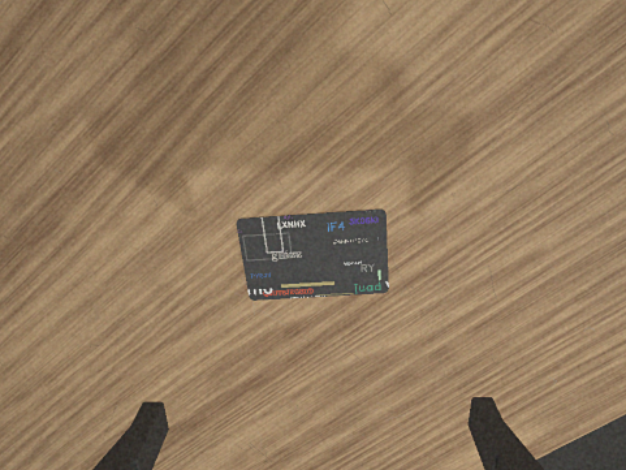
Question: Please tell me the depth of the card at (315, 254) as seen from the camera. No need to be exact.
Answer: approx. 10 inches

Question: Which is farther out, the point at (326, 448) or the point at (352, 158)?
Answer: the point at (326, 448)

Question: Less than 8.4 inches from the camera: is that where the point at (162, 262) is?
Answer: no

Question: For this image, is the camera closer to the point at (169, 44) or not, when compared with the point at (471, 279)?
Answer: yes

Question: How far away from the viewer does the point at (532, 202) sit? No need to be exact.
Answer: approx. 10 inches

